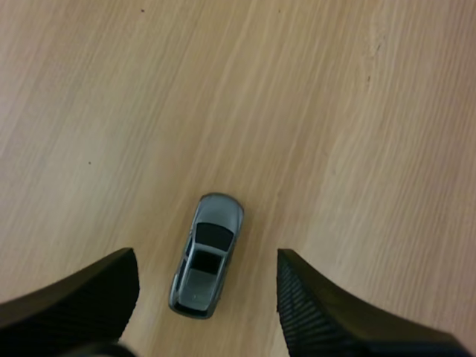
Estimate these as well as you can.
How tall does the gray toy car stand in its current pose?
2.1 cm
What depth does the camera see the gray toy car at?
15.0 cm
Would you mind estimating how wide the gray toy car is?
2.5 cm
